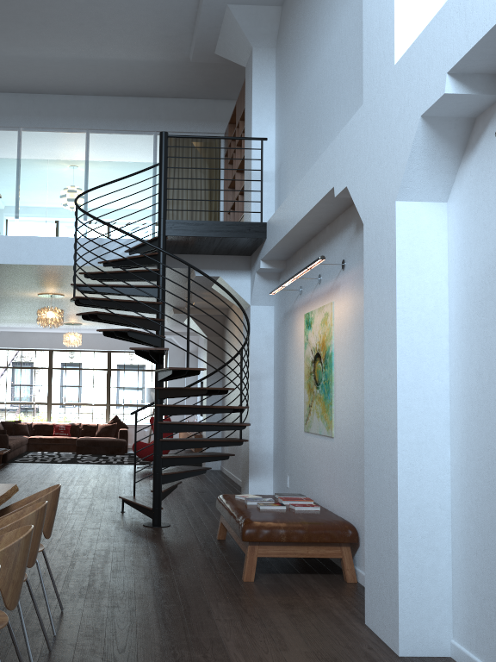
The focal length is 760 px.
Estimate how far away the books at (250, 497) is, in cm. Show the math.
Opposite edges: (235, 497), (262, 496)
Actual span ≈ 25.4 cm
Span in the image = √((262 − 235)² + (497 − 496)²) = 27 px
Depth = focal length × actual span / span in the image = 760 × 25.4 / 27 = 715.0 cm
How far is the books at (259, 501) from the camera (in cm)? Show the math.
Opposite edges: (245, 502), (273, 500)
Actual span ≈ 25.2 cm
Span in the image = √((273 − 245)² + (502 − 500)²) = 28 px
Depth = focal length × actual span / span in the image = 760 × 25.2 / 28 = 684.0 cm
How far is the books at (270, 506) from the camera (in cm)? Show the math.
Opposite edges: (257, 506), (286, 507)
Actual span ≈ 24.7 cm
Span in the image = √((286 − 257)² + (507 − 506)²) = 29 px
Depth = focal length × actual span / span in the image = 760 × 24.7 / 29 = 647.3 cm
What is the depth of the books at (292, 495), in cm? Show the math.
Opposite edges: (274, 495), (305, 495)
Actual span ≈ 29.8 cm
Span in the image = 305 − 274 = 31 px
Depth = focal length × actual span / span in the image = 760 × 29.8 / 31 = 730.6 cm
